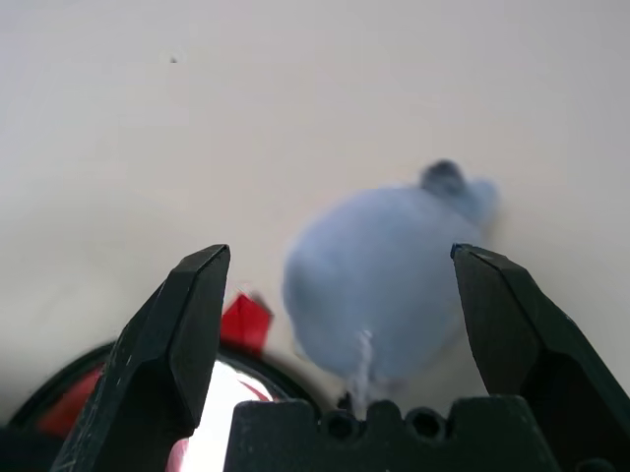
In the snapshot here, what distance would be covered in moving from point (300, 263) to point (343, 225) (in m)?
0.03

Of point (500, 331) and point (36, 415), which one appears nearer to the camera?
point (500, 331)

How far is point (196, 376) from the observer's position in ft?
0.29

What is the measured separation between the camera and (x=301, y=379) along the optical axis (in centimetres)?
18.1

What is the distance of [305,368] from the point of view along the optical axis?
18.3cm

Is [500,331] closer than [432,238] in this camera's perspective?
Yes

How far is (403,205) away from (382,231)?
18mm

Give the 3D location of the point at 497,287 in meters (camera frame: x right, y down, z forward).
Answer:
(0.047, 0.013, 0.096)

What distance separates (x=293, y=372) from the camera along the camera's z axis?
0.18 meters

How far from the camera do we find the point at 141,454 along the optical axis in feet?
0.23

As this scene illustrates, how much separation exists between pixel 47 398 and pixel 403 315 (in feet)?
0.58

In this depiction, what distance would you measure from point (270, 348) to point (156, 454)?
11.3cm

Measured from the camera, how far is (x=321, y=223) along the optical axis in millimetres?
205

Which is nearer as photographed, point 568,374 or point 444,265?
point 568,374

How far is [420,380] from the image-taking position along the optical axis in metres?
0.17

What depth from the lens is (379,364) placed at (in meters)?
0.18

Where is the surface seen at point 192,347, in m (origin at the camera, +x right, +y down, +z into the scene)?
(-0.026, 0.025, 0.087)
